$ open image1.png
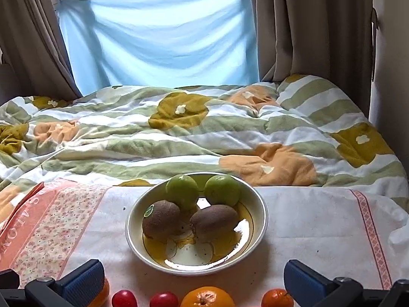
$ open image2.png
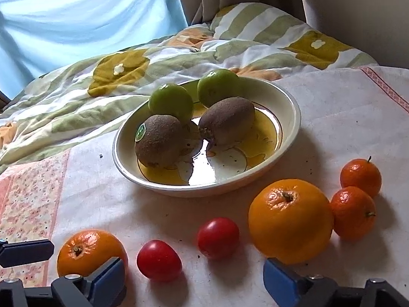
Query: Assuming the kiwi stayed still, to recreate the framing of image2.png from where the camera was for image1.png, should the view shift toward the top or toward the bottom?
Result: toward the bottom
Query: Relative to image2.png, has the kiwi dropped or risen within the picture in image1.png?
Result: dropped
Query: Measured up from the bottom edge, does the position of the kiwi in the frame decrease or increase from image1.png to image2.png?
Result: increase
